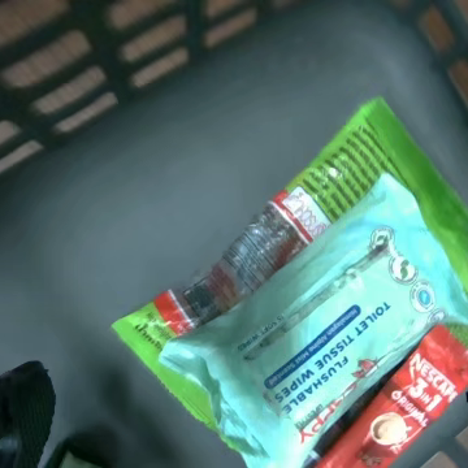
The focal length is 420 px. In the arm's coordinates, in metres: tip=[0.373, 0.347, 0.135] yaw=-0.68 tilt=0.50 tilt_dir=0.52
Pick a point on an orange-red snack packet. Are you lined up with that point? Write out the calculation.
Orange-red snack packet: at (432, 378)
Spot straight below the gripper: (217, 303)
Gap right in the picture ≈ 0.098 m
Gap up in the picture ≈ -0.034 m
Picture right, in the arm's axes = (cos(yaw), sin(yaw)) = (cos(-0.68), sin(-0.68)) = (0.778, -0.629)
Picture up, in the arm's axes = (-sin(yaw), cos(yaw)) = (0.629, 0.778)
Move = gap right × picture right + gap up × picture up = 0.098 × (0.778, -0.629) + (-0.034) × (0.629, 0.778) = (0.055, -0.088) m
New position = tip + move = (0.373, 0.347) + (0.055, -0.088) = (0.428, 0.259) m
Distance to move = √(0.055² + (-0.088)²) = 0.104 m
Lined up (within 0.02 m)? 0.104 ≥ 0.02, so no
